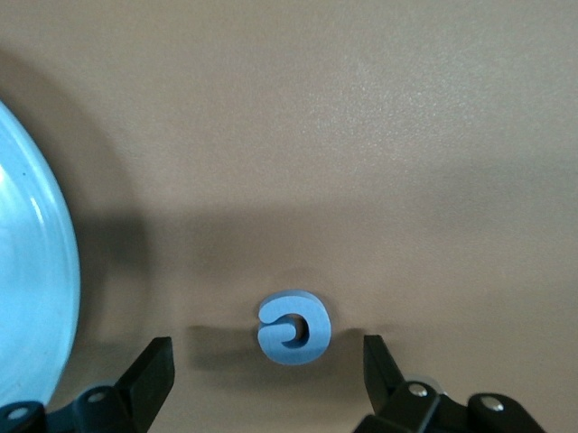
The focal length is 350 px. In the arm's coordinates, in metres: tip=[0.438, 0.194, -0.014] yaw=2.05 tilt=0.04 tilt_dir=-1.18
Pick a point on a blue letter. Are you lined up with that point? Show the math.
Blue letter: pixel (295, 327)
Where the gripper would land: (268, 345)
Error right in the image: about 0.013 m
Error up in the image: about 0.014 m
Image right, in the arm's axes = (cos(yaw), sin(yaw)) = (cos(2.05), sin(2.05)) = (-0.461, 0.887)
Image up, in the arm's axes = (-sin(yaw), cos(yaw)) = (-0.887, -0.461)
Move = error right * image right + error up * image up = 0.013 * (-0.461, 0.887) + 0.014 * (-0.887, -0.461) = (-0.018, 0.005) m
New position = tip + move = (0.438, 0.194) + (-0.018, 0.005) = (0.420, 0.199) m
Distance to move = sqrt((-0.018)^2 + 0.005^2) = 0.019 m
Lined up (within 0.02 m)? 0.019 < 0.02, so yes
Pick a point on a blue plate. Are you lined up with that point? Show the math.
Blue plate: pixel (32, 289)
Where the gripper would land: (268, 345)
Error right in the image: about -0.098 m
Error up in the image: about 0.032 m
Image right, in the arm's axes = (cos(yaw), sin(yaw)) = (cos(2.05), sin(2.05)) = (-0.461, 0.887)
Image up, in the arm's axes = (-sin(yaw), cos(yaw)) = (-0.887, -0.461)
Move = error right * image right + error up * image up = -0.098 * (-0.461, 0.887) + 0.032 * (-0.887, -0.461) = (0.017, -0.102) m
New position = tip + move = (0.438, 0.194) + (0.017, -0.102) = (0.455, 0.092) m
Distance to move = sqrt(0.017^2 + (-0.102)^2) = 0.103 m
Lined up (within 0.02 m)? 0.103 >= 0.02, so no
